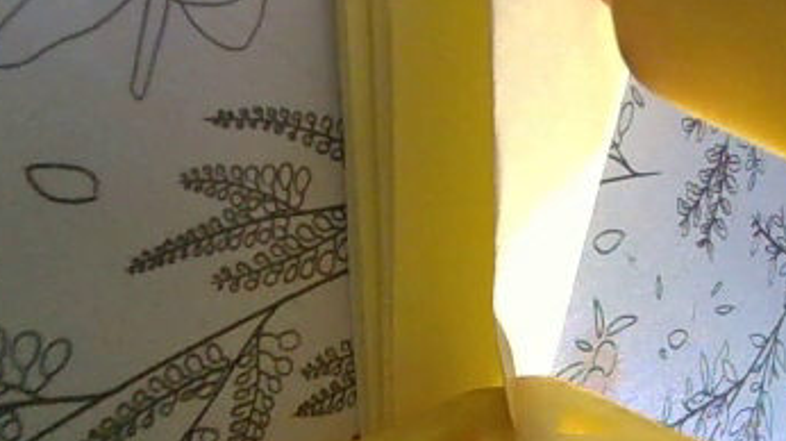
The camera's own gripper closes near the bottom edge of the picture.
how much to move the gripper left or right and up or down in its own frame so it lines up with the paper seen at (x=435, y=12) 0.008 meters to the left; 0.041 meters up
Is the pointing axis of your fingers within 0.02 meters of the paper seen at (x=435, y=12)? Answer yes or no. no
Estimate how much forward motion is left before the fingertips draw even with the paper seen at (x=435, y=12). about 0.014 meters
